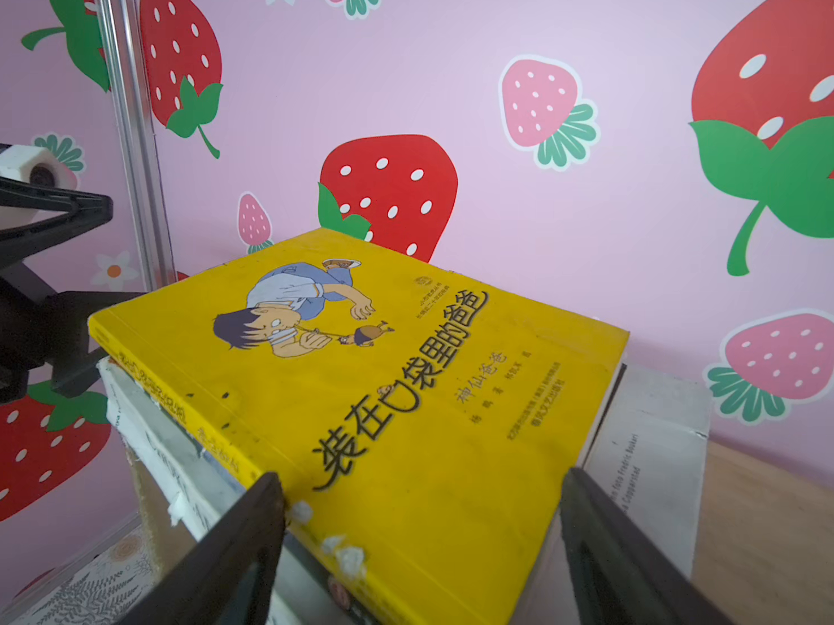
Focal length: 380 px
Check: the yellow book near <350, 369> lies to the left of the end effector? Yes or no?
yes

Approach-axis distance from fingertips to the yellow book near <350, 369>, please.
0.055 meters

